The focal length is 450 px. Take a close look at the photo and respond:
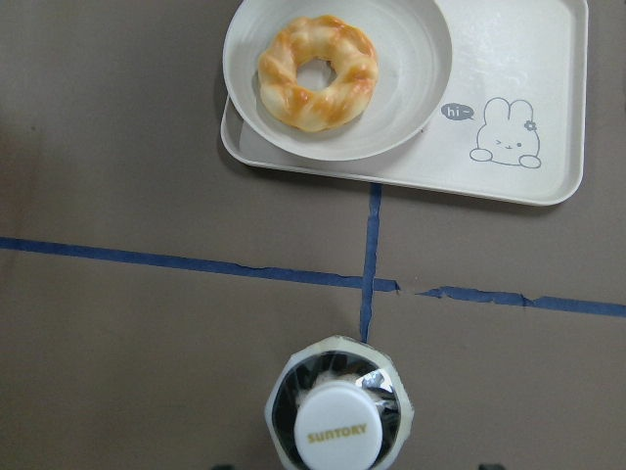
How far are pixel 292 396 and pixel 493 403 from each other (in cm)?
23.1

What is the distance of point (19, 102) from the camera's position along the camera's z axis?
431 millimetres

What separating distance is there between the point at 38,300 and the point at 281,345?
0.213m

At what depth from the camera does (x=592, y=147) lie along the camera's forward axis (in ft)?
1.292

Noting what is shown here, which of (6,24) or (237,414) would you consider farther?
(6,24)

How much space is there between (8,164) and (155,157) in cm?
13.9

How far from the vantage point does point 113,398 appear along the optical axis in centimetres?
36.7

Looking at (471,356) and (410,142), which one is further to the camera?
(410,142)

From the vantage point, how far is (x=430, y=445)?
0.348 metres

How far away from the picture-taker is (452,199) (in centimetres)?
39.0

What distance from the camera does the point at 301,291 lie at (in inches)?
14.91

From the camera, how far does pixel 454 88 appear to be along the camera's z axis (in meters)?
0.411

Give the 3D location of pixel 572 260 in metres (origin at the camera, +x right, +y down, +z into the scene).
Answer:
(0.214, 0.023, 0.373)

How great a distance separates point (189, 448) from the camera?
0.356 meters

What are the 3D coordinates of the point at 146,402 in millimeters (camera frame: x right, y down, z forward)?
(-136, 137, 365)

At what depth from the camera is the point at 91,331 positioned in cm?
38.0

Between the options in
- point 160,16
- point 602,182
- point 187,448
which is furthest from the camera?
point 160,16

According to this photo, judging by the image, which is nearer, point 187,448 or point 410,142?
point 187,448

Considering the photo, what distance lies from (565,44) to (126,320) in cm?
46.2

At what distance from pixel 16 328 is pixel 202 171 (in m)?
0.207

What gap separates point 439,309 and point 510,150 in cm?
15.3

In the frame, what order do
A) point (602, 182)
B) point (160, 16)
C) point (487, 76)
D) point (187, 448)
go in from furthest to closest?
point (160, 16), point (487, 76), point (602, 182), point (187, 448)

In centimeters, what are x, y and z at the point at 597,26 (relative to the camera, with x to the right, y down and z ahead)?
(26.4, -19.2, 41.9)
